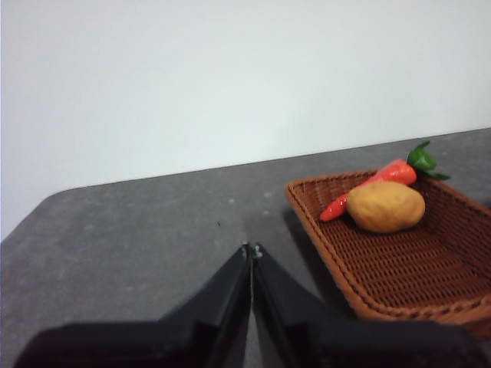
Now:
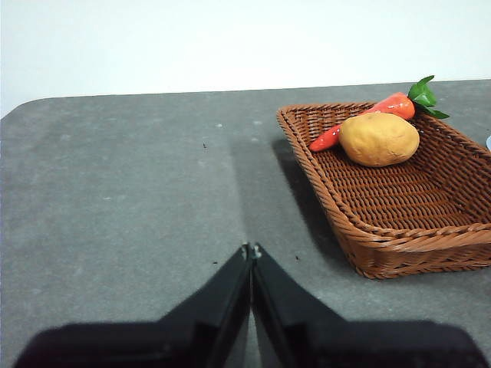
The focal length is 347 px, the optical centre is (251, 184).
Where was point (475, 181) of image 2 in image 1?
[485, 243]
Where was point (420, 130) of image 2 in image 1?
[424, 193]
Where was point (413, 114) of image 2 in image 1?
[415, 179]
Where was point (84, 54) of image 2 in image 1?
[104, 146]
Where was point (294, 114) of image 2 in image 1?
[301, 188]
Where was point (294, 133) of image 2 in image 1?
[302, 209]
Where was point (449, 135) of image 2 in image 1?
[453, 197]
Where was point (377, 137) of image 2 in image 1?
[383, 206]
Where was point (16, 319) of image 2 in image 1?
out of view
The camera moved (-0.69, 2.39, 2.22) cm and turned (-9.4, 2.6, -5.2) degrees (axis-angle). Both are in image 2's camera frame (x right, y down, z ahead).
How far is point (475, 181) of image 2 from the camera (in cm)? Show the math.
In image 1: (485, 243)
Lens distortion: small
Corrected for the turn = (485, 243) rotated by (9.4, -2.6, 5.2) degrees = (455, 204)
Parallax in y = 204 − 181 = 23 px
Pixels from centre = 204 − 184 = 20 px
Depth = (focal length × move down − pixels from centre × move ahead) / parallax = (347 × 2.39 − 20 × 2.22) / 23 = (829.33 − 44.4) / 23 = 784.93 / 23 = 34.1 cm
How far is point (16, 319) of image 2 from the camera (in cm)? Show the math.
In image 1: out of view, so can't triangulate
Depth ≈ 25.0 cm
